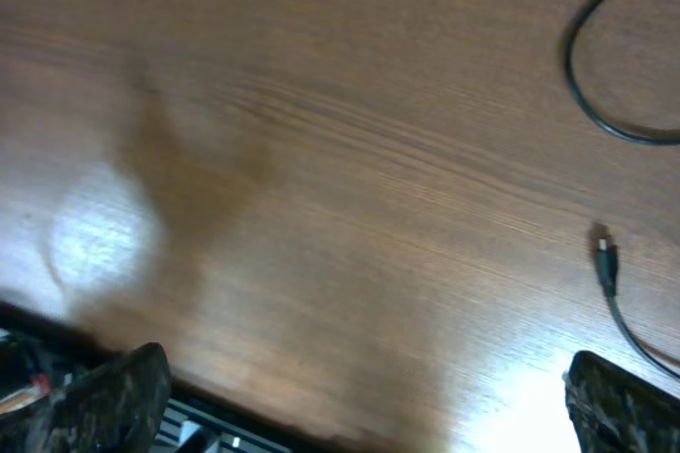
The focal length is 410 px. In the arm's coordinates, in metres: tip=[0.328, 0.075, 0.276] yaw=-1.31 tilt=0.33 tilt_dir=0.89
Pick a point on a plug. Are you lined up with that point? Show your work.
Plug: pixel (607, 257)
Where the gripper would land: (437, 213)
Offset right in the image: about 0.145 m
Offset up in the image: about -0.032 m
Image right, in the arm's axes = (cos(yaw), sin(yaw)) = (cos(-1.31), sin(-1.31)) = (0.258, -0.966)
Image up, in the arm's axes = (-sin(yaw), cos(yaw)) = (0.966, 0.258)
Move = offset right * image right + offset up * image up = 0.145 * (0.258, -0.966) + (-0.032) * (0.966, 0.258) = (0.006, -0.148) m
Goal = tip + move = (0.328, 0.075) + (0.006, -0.148) = (0.334, -0.073) m
Length of the move = sqrt(0.006^2 + (-0.148)^2) = 0.148 m
Lined up (within 0.02 m)? 0.148 >= 0.02, so no
